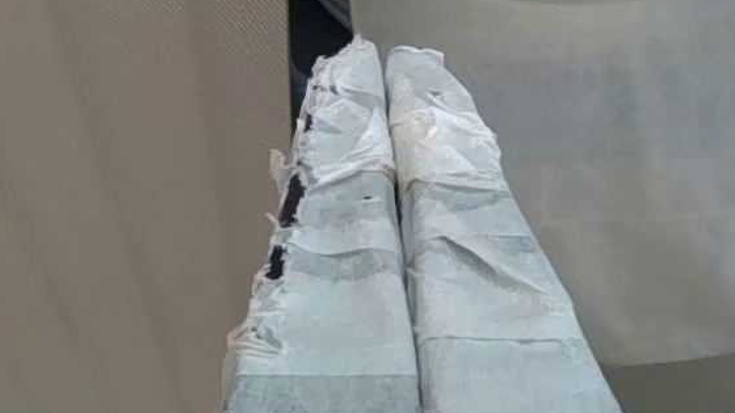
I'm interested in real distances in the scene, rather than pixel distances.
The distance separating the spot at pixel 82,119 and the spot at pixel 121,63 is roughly 3.4 centimetres.
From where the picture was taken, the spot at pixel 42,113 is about 30.1 centimetres away.
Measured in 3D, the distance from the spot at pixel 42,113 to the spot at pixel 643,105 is 24.9 centimetres.
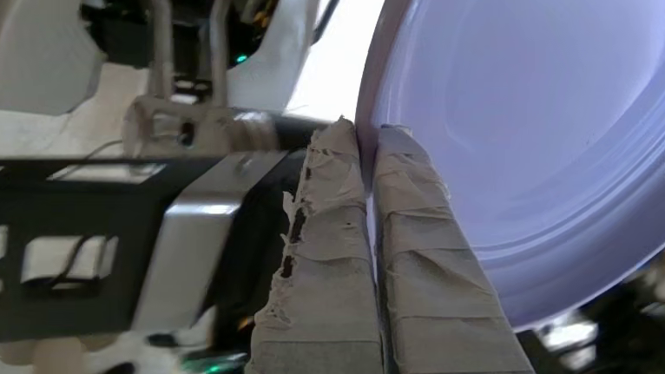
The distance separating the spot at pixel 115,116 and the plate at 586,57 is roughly 131.4 centimetres.
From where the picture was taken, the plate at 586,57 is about 18.5 centimetres away.
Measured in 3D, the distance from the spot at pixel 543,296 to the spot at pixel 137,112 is 72.4 centimetres.
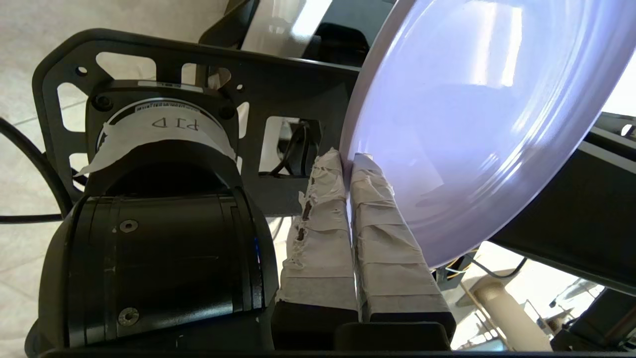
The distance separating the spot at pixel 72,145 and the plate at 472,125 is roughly 27.4 centimetres.
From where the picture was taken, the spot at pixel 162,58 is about 22.4 centimetres away.
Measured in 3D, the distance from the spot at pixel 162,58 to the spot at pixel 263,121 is 8.8 centimetres.
